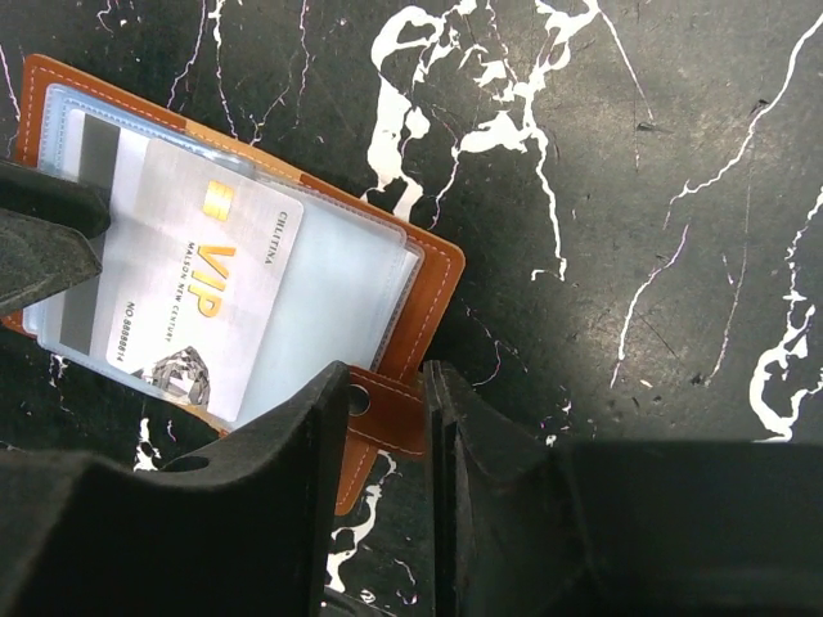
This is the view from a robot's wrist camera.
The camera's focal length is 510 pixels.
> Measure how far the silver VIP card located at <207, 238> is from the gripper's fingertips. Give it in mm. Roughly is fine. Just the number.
72
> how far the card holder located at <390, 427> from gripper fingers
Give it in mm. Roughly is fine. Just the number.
27
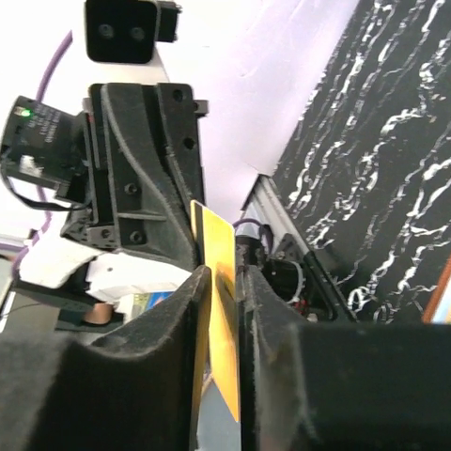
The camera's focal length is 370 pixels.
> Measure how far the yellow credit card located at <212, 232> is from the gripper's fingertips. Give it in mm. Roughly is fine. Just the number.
16
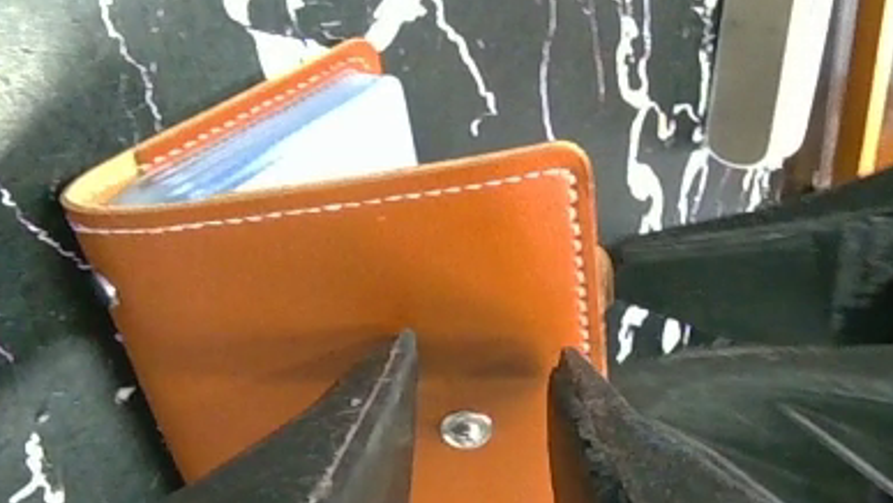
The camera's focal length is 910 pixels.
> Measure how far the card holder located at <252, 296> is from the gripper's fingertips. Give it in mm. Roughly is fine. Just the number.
38
